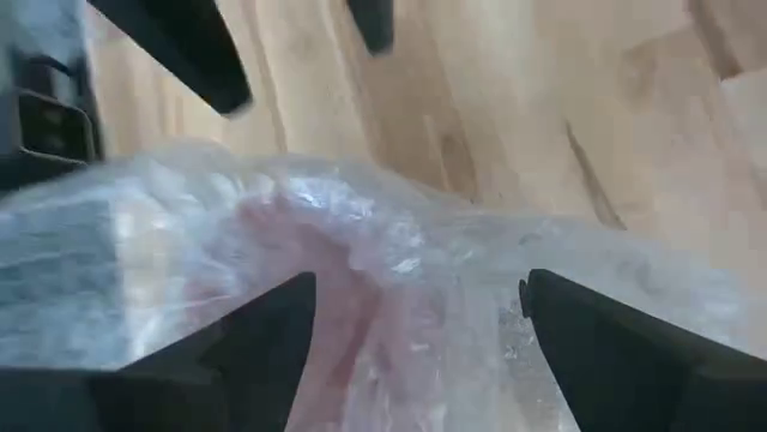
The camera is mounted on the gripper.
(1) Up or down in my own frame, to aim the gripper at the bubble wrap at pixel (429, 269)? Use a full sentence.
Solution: For pointing at the bubble wrap at pixel (429, 269), the required vertical shift in the end effector's frame is down.
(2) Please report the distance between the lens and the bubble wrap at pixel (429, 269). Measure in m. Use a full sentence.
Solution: The depth of the bubble wrap at pixel (429, 269) is 0.206 m.
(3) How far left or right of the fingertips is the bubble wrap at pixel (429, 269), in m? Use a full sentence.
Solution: Centering the tool tip on the bubble wrap at pixel (429, 269) calls for a sideways translation of 0.013 m right.
